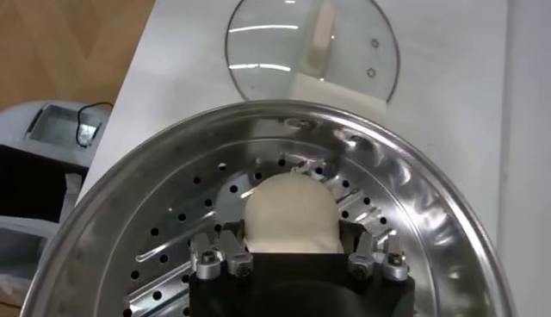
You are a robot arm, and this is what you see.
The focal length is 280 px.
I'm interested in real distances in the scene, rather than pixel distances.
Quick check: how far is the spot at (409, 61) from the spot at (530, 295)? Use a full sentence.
The actual distance between the spot at (409, 61) and the spot at (530, 295) is close to 39.5 cm.
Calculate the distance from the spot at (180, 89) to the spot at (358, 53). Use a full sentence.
As the crow flies, the spot at (180, 89) to the spot at (358, 53) is 29.0 cm.
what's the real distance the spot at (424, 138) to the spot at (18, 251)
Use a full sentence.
A straight line from the spot at (424, 138) to the spot at (18, 251) would be 108.8 cm long.
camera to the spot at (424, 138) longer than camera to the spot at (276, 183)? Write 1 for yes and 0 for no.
1
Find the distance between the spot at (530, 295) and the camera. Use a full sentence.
As far as I can tell, the spot at (530, 295) is 40.9 cm from the camera.
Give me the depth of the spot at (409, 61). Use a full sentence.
The camera sees the spot at (409, 61) at a depth of 47.1 cm.
